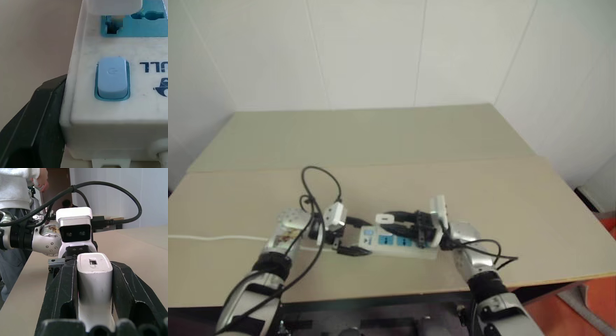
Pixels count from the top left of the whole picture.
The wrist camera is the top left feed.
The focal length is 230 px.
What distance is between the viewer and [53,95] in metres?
0.079

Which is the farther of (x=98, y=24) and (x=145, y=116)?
(x=98, y=24)

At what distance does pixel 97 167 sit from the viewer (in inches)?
3.86

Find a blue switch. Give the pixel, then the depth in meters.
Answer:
(111,77), 0.085 meters

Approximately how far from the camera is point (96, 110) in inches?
3.13

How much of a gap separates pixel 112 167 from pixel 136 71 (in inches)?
1.67

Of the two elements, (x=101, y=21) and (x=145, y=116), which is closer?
(x=145, y=116)

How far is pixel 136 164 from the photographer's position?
102 millimetres

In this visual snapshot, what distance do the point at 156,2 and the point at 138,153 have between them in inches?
3.10

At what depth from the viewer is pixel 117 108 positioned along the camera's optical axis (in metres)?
0.080

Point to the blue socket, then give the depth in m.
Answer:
(137, 21), 0.109 m

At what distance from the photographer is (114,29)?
0.354 feet

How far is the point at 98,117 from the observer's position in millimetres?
78

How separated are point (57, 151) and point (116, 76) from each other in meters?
0.033

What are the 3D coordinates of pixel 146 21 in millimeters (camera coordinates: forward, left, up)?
(107, -31, 31)

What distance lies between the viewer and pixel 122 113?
7.8 cm

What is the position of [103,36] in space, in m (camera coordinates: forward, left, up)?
(0.105, -0.009, 0.022)

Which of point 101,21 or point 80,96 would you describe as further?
point 101,21
